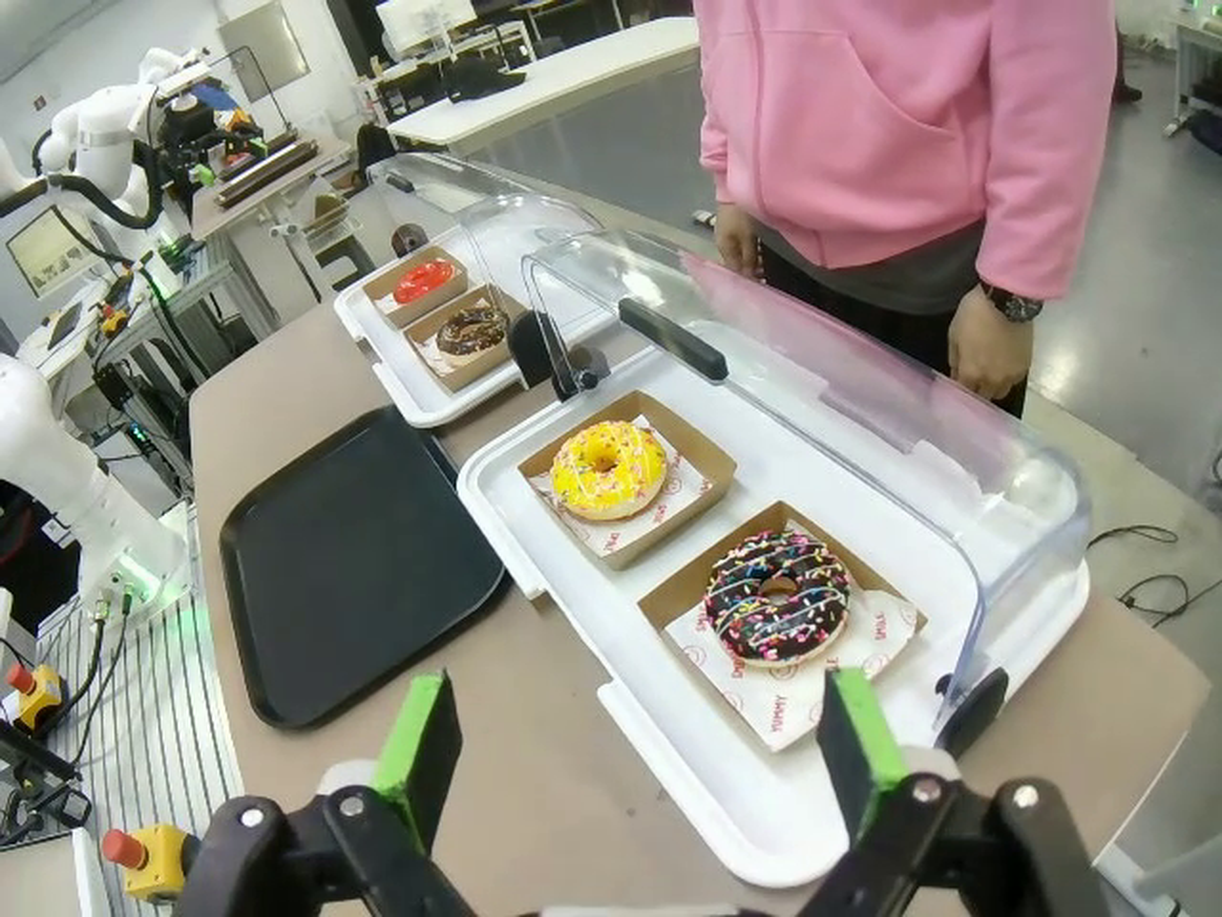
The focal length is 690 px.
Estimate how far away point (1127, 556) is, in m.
1.190
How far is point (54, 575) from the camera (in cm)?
162.5
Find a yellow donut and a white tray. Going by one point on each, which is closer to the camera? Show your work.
Yellow donut: at (608, 469), depth: about 56.3 cm
White tray: at (760, 807), depth: about 36.2 cm
Comparison: 36.2 < 56.3
Closer: white tray
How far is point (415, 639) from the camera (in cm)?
52.7
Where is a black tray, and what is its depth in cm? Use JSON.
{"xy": [358, 562], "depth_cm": 60.6}
